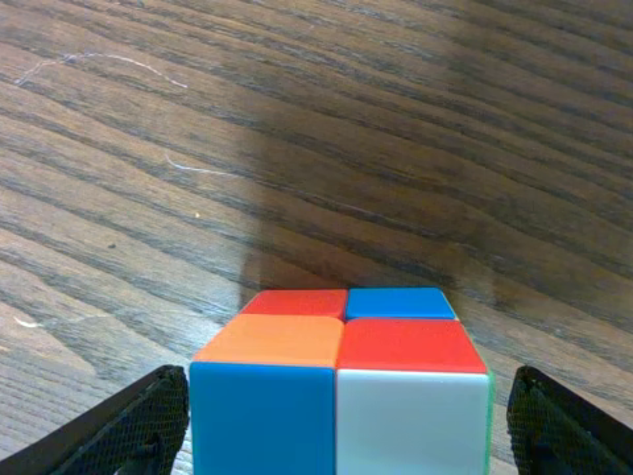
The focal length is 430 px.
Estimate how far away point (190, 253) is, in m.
0.12
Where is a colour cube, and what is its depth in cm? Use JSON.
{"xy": [342, 376], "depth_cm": 7.0}
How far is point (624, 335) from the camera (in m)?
0.11
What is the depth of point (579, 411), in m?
0.07
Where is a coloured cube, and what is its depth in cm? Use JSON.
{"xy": [414, 378], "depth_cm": 6.9}
